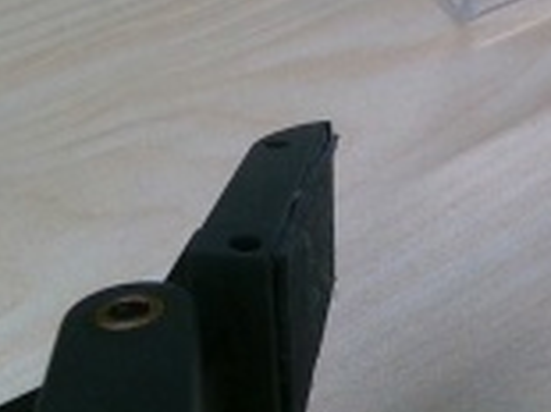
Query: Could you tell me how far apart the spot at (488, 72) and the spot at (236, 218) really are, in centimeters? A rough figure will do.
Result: Straight line: 10 centimeters.
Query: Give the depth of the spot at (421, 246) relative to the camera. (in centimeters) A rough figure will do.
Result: 15 centimeters from the camera.
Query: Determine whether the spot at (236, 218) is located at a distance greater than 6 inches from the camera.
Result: No
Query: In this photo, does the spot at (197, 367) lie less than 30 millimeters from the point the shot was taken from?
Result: No
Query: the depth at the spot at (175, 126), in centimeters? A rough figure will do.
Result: 18 centimeters or so.
